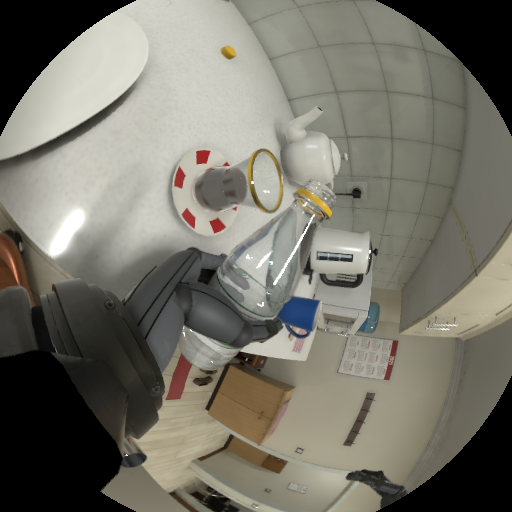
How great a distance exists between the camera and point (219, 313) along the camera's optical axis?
7.8cm

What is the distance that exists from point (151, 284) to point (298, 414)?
7.220ft

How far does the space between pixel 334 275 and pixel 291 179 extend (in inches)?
21.41

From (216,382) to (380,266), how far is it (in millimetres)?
1984

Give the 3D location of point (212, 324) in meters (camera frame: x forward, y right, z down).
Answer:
(0.075, -0.021, 0.033)

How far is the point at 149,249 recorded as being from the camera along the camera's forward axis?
0.448 feet

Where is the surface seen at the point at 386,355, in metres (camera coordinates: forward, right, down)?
(1.264, 1.447, 1.104)

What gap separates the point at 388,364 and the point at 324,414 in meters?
0.888

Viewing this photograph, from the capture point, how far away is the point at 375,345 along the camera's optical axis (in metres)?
1.397

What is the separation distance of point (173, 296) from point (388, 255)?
99.6cm

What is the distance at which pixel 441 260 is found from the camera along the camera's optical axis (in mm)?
399

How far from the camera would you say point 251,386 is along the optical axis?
1381 mm

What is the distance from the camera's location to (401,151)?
0.324m

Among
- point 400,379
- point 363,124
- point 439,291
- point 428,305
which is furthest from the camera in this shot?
point 400,379

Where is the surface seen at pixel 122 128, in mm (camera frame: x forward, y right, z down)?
(86, -118, -113)

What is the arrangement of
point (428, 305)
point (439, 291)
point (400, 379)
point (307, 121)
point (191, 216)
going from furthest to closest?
point (400, 379) > point (428, 305) > point (439, 291) > point (307, 121) > point (191, 216)

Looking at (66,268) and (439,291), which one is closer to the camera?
(66,268)

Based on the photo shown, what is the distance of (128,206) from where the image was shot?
11.3 centimetres

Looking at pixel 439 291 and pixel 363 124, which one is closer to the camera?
pixel 363 124

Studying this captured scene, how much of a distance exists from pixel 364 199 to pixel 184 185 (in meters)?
0.653

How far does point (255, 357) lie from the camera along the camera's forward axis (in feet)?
5.407

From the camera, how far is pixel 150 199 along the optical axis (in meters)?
0.130

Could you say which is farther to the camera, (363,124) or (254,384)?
(254,384)
